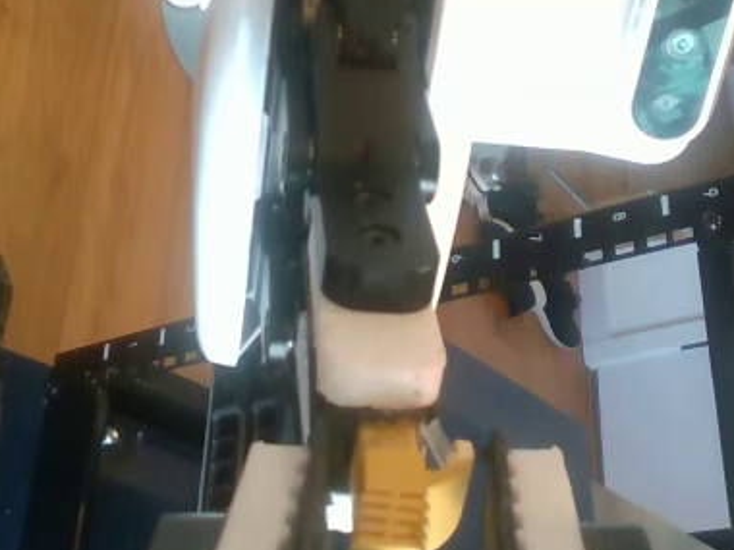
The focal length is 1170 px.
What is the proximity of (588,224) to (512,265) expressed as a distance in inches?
1.74

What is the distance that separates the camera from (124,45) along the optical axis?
7.398 feet

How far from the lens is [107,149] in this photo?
2.156 metres

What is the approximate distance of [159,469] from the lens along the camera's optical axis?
773mm

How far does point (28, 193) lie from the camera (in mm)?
1966

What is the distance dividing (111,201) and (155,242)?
13.2 cm

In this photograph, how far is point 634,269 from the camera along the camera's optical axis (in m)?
4.119

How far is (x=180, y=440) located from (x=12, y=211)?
1.242 meters

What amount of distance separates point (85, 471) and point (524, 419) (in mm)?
260

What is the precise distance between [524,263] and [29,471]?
33.5 centimetres

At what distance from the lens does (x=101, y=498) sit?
71.9 cm

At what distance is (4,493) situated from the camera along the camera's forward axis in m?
0.703

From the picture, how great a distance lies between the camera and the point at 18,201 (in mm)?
1942

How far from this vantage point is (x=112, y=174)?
2153 millimetres

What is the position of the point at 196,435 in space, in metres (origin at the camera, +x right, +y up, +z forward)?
(-0.113, -0.106, 0.795)

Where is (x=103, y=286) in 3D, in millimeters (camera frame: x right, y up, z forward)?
(-459, -19, 2081)

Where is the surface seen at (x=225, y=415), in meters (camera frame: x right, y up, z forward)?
(-0.075, -0.075, 0.634)
